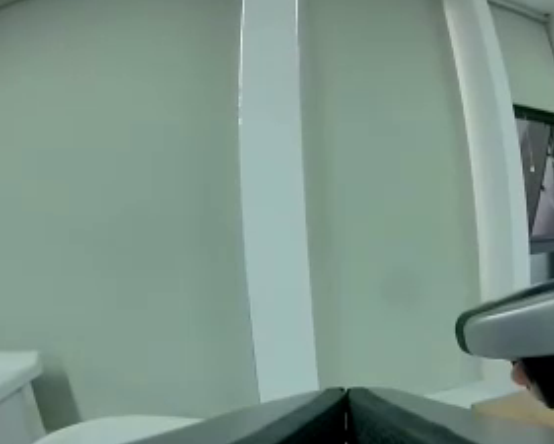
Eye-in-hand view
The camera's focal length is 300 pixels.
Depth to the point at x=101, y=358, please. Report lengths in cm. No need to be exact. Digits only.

103

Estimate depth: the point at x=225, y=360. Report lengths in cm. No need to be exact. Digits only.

104

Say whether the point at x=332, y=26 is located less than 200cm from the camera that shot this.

Yes

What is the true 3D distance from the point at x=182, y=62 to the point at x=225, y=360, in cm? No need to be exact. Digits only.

117

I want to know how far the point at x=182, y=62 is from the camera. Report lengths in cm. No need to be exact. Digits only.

115

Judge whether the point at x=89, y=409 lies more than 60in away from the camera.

No

